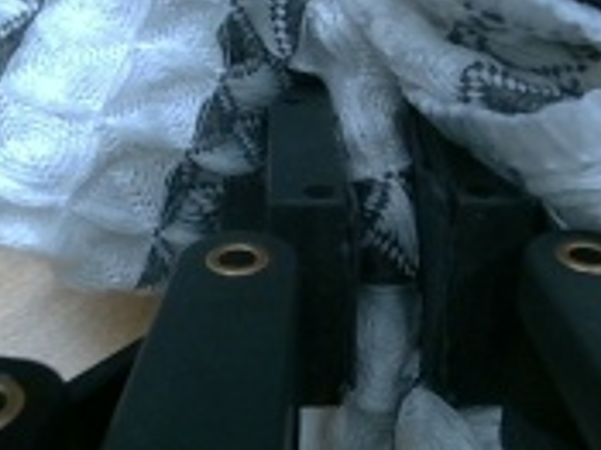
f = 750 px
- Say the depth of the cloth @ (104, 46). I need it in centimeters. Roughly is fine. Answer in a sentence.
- The depth is 9 centimeters.
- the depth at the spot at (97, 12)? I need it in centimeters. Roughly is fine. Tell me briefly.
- Maybe 9 centimeters.
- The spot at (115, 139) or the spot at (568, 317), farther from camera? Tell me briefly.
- Farther: the spot at (115, 139)
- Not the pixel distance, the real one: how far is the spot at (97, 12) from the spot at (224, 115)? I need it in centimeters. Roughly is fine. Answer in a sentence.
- It's about 2 centimeters.
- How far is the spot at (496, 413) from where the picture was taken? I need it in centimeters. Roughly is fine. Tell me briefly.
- Roughly 9 centimeters.
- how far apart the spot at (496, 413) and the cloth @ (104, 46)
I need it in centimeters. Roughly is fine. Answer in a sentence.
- It's about 6 centimeters.
